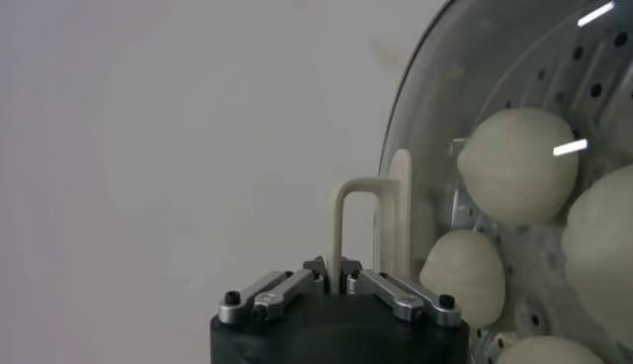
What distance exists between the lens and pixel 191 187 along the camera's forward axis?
0.53 m

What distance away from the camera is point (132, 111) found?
1.805ft

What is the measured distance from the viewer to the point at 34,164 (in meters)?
0.53

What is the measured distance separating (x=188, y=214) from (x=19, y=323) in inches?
11.49

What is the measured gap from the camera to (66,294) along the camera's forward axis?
490 millimetres

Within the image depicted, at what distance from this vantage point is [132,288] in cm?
49.4

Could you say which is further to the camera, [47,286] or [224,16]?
[224,16]

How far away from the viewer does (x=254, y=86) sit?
1.845 feet

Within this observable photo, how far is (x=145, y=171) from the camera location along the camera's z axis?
20.91 inches

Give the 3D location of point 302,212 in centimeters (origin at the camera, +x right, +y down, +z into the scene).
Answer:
(-2.6, 4.6, 52.3)

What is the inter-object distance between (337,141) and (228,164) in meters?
0.18

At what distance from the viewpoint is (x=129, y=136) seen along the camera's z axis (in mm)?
542

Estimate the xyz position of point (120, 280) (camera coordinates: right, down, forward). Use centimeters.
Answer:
(-30.4, 14.9, 49.6)

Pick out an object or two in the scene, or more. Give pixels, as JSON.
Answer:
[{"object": "handle", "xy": [370, 214]}]

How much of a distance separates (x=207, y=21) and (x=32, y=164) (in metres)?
0.38

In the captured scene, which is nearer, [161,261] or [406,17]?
[161,261]

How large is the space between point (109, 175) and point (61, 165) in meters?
0.08
